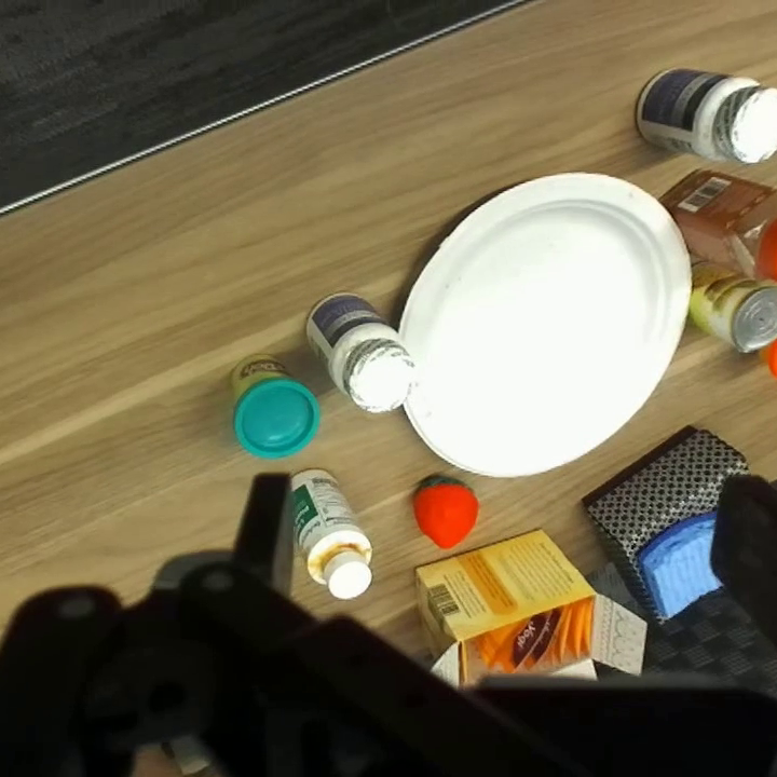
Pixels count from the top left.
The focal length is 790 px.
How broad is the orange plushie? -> 48 millimetres
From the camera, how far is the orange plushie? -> 549 millimetres
